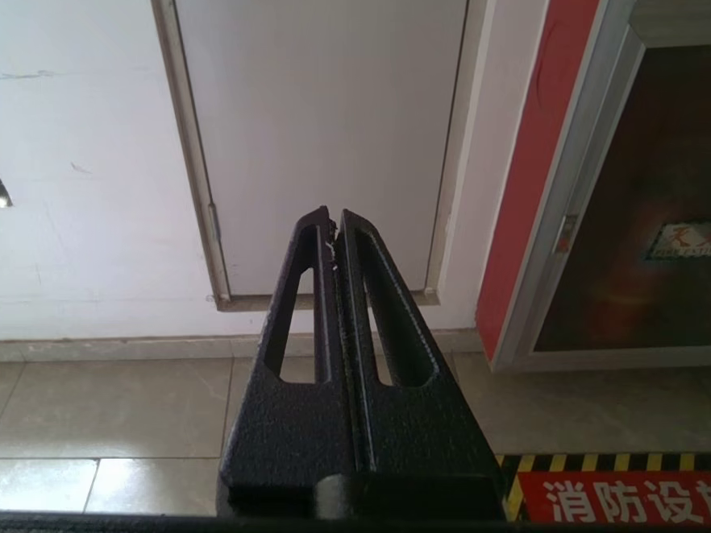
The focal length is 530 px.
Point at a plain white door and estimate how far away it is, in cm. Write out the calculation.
Pixel: (326, 115)
Opposite edges: (198, 125), (448, 125)
Size in pixels = 448 - 198 = 250 px
True size ~ 50.1 cm
Distance = focal length * true size / size in pixels = 530 * 50.1 / 250 = 106.2 cm
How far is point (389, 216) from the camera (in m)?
1.20
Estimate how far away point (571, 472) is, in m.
1.17
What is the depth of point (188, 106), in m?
1.03
